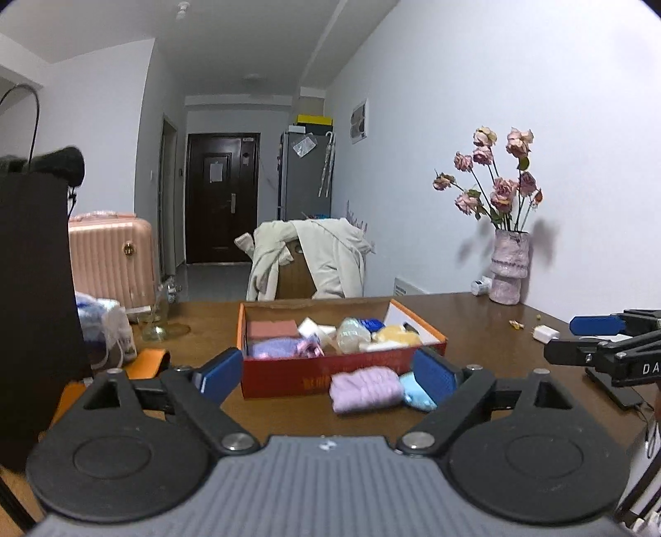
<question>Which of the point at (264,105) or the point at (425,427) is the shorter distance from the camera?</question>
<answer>point at (425,427)</answer>
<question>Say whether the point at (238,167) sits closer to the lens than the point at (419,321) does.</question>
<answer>No.</answer>
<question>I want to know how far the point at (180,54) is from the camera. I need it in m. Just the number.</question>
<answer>2.41</answer>
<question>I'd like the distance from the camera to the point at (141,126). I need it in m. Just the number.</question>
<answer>2.23</answer>
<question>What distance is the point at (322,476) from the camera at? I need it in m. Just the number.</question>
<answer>0.05</answer>
